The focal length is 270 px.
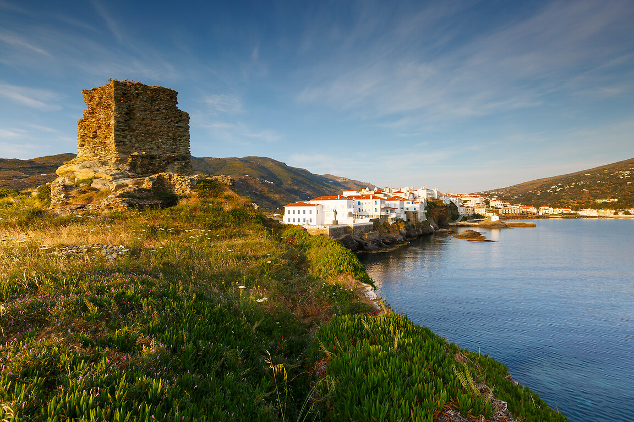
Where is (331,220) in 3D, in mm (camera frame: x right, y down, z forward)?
(3107, 1935, 57781)

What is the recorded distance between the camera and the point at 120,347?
3244 millimetres

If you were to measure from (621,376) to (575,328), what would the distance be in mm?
4835

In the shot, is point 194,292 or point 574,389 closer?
point 194,292

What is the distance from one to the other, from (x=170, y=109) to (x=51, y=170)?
301 ft

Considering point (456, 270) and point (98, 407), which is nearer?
point (98, 407)

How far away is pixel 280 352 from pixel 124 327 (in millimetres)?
2516

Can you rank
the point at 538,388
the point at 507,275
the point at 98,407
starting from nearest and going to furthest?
the point at 98,407, the point at 538,388, the point at 507,275

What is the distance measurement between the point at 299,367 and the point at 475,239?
61.0 meters

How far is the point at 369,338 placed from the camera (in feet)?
14.6

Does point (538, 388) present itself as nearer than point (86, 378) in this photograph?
No

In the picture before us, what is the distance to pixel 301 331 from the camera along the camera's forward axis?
6125mm

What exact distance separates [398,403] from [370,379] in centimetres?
42

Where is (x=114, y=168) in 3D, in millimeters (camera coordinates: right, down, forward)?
(-12303, -2554, 16453)

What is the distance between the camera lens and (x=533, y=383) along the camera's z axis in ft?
35.5

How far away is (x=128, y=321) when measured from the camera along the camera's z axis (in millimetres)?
3846

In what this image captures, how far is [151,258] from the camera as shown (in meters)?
7.77

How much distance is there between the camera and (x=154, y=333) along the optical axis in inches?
142

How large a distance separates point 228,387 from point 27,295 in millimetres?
3481

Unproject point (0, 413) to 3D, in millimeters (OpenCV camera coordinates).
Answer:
(-2225, 1427, 1908)

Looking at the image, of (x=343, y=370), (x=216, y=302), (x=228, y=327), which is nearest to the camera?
(x=343, y=370)

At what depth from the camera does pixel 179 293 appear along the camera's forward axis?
16.7 feet

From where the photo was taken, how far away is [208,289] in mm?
6297
